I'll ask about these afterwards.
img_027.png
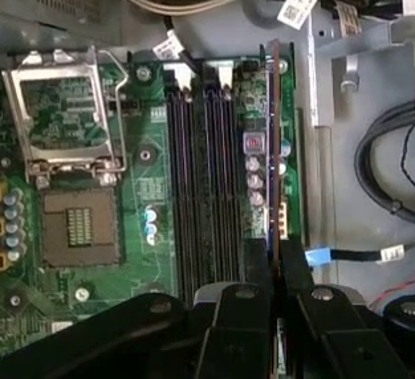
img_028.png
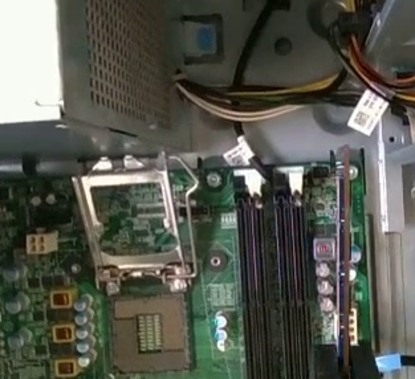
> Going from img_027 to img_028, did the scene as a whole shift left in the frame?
No.
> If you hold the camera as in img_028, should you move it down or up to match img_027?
Down.
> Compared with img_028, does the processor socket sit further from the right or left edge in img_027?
Right.
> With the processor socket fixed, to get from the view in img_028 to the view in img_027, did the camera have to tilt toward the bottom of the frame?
Yes.
